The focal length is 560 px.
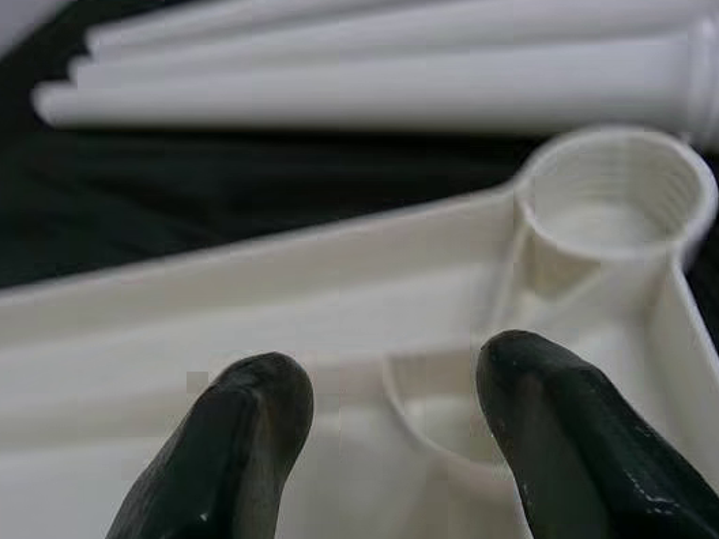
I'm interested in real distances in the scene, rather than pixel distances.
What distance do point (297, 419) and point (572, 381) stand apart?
0.145ft

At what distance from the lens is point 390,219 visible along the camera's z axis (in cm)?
16.7

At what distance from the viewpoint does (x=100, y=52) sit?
1.217ft

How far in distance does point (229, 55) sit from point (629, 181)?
0.217 meters

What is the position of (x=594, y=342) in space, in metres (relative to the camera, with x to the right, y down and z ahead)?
(0.063, 0.020, 0.149)

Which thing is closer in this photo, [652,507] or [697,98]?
[652,507]

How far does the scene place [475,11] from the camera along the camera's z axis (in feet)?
0.767

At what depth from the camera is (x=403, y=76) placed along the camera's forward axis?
0.230 meters

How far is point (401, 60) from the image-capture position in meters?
0.233

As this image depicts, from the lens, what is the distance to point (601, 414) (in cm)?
6.9

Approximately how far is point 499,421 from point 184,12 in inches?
13.05

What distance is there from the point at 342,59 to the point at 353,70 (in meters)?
0.017

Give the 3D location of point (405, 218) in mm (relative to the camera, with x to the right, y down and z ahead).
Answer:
(13, -15, 165)

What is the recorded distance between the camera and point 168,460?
67 mm

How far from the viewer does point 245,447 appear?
68 mm

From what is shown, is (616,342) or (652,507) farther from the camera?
(616,342)

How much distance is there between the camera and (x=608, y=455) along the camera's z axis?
6.4 cm

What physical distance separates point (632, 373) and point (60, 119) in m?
0.358

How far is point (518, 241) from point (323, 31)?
16.6 cm

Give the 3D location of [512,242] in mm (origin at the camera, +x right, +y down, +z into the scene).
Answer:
(44, -8, 161)
